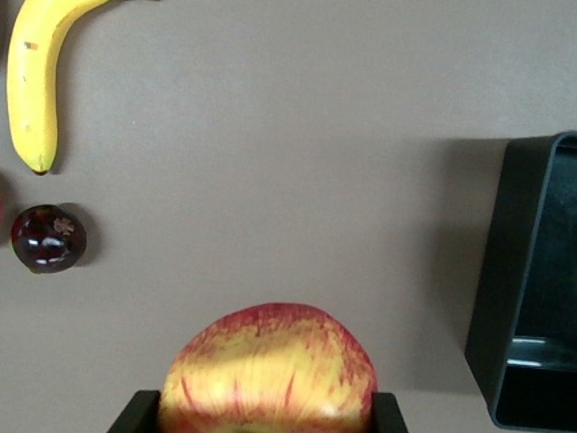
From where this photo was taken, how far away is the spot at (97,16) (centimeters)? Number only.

45.5

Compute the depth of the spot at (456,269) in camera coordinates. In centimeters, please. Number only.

49.1

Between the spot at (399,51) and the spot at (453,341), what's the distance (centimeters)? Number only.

28.1

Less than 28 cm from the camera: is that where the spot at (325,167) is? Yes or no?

No

